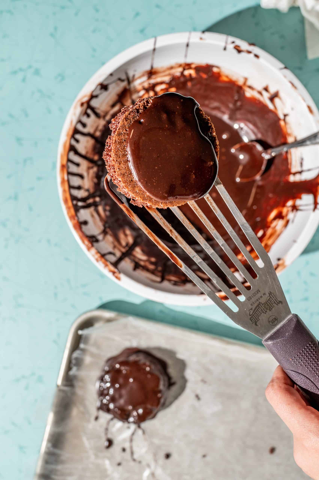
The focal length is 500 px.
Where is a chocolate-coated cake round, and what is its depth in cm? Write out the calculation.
Position in the image: (162, 151)
Edge pixels: (130, 198), (196, 102)
Apparent size = sqrt((196 - 130)^2 + (198 - 102)^2) = 116 px
True size ≈ 6.8 cm
Distance = focal length * true size / apparent size = 500 * 6.8 / 116 = 29.3 cm
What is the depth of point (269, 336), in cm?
30.4
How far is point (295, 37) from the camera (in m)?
0.412
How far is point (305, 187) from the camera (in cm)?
39.9
